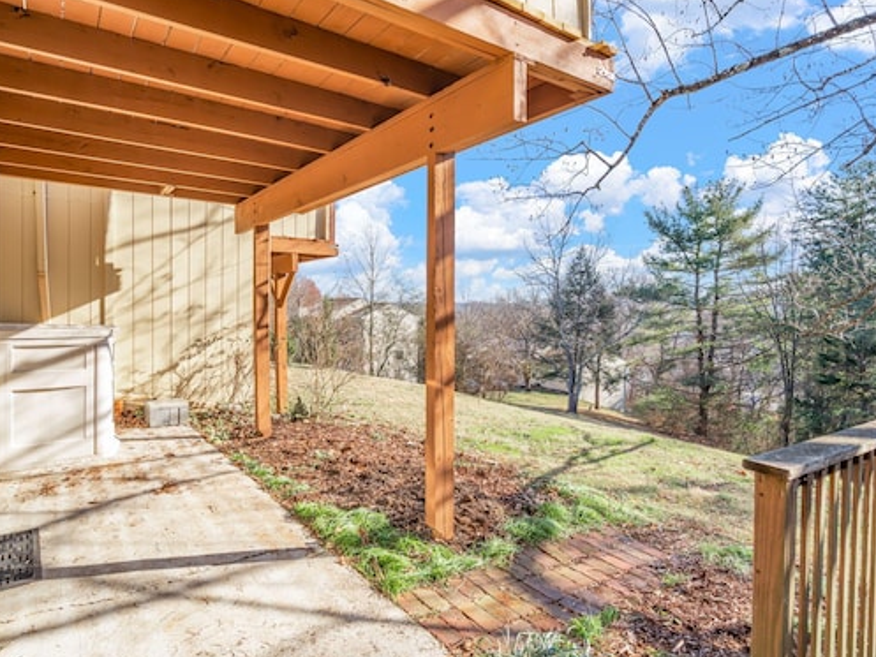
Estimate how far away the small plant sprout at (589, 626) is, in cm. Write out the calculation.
Edges: (612, 606), (581, 643)
Physical size ~ 19.8 cm
Apparent size = sqrt((612 - 581)**2 + (643 - 606)**2) = 48 px
Focal length ~ 530 px
Depth = focal length * physical size / apparent size = 530 * 19.8 / 48 = 218.6 cm
